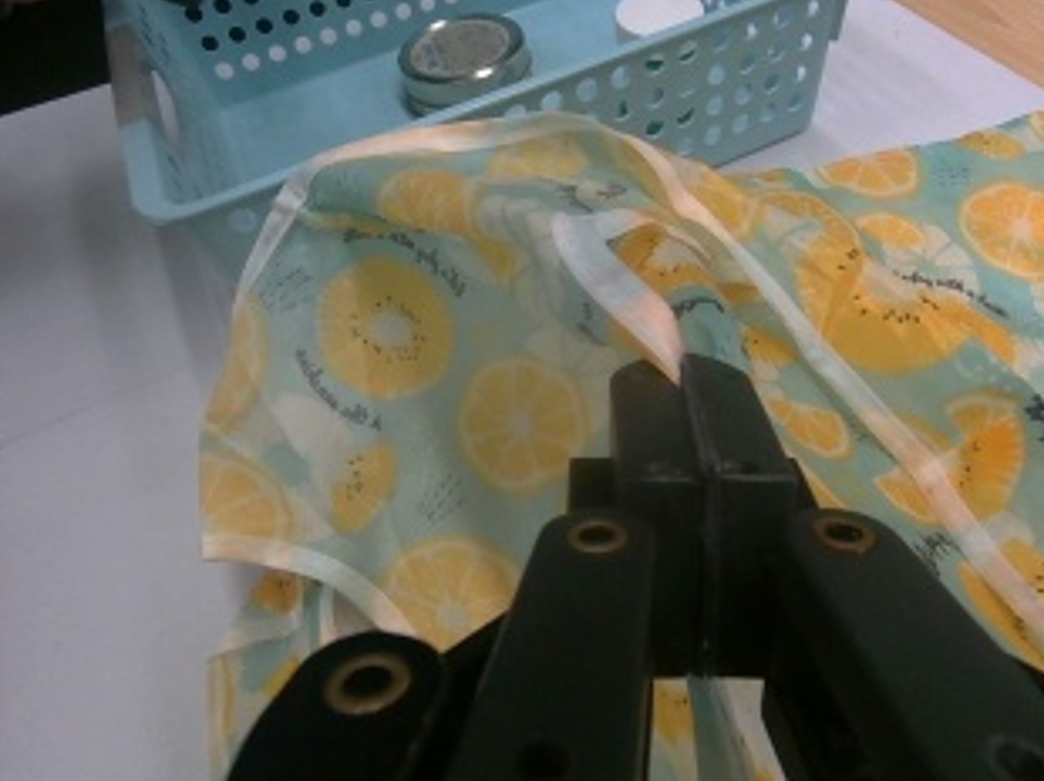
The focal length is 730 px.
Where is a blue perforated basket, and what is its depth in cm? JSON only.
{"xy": [314, 116], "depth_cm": 40.2}
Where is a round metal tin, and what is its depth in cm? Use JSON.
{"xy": [466, 55], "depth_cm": 37.8}
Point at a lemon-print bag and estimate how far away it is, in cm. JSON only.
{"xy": [974, 291], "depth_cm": 28.9}
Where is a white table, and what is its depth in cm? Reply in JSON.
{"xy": [82, 429], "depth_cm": 29.5}
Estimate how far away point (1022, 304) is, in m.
0.28
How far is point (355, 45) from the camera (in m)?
0.42
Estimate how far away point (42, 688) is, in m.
0.23
